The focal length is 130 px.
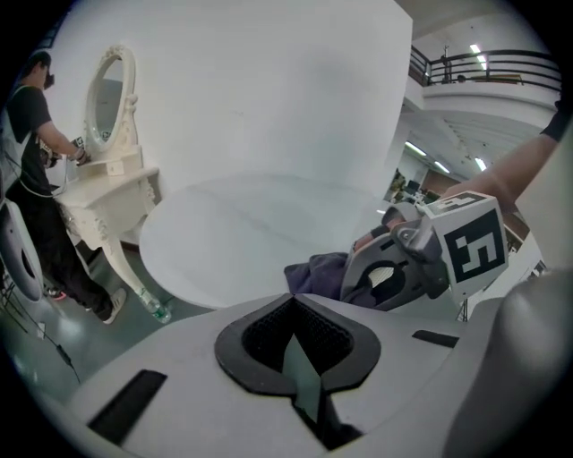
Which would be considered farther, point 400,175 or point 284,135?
point 400,175

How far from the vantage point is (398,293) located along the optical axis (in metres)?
0.125

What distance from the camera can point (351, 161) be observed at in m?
0.625

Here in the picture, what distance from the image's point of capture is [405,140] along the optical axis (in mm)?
2729

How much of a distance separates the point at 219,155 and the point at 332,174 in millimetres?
573

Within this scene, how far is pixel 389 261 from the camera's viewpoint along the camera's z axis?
0.417ft

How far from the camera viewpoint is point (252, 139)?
1.794 feet

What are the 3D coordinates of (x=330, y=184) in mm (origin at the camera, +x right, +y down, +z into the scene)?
(216, -233, 687)

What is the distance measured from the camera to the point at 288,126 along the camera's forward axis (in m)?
0.525

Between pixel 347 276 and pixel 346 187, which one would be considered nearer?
pixel 347 276

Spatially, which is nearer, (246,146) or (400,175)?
(246,146)

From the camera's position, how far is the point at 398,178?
357.0cm

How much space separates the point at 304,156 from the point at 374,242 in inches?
23.46

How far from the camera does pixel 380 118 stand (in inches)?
19.63

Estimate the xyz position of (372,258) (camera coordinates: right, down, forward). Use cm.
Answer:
(9.1, 3.4, 13.5)

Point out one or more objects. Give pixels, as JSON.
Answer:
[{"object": "table", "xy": [251, 224]}, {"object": "cloth", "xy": [318, 274]}]

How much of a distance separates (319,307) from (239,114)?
2.384 feet

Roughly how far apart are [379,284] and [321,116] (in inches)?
26.79
